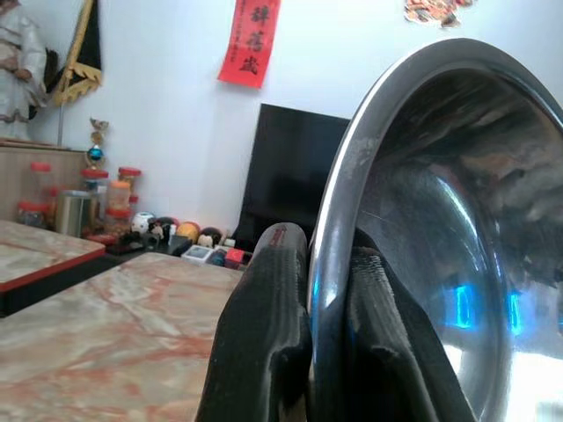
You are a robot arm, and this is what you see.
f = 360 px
pixel (x=513, y=146) distance to camera: 0.144 metres
depth separation pixel (x=475, y=293) to pixel (x=49, y=247): 0.718 metres
pixel (x=357, y=262) distance from viewpoint: 0.071 metres
front-most of pixel (x=335, y=229), pixel (x=83, y=331): pixel (x=335, y=229)
viewer distance to pixel (x=376, y=291): 0.063 metres
